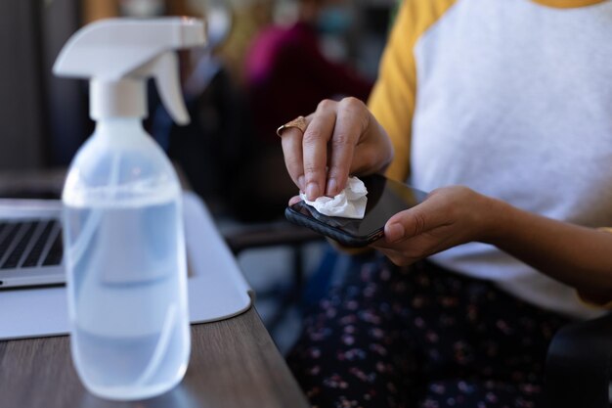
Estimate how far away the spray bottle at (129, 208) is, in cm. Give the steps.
Opposite edges: (132, 19), (110, 398)
Actual span ≈ 25.1 cm
Span in pixels = √((132 − 110)² + (398 − 19)²) = 380 px
Focal length ≈ 580 px
Distance from the camera = focal length × actual span / span in pixels = 580 × 25.1 / 380 = 38.3 cm
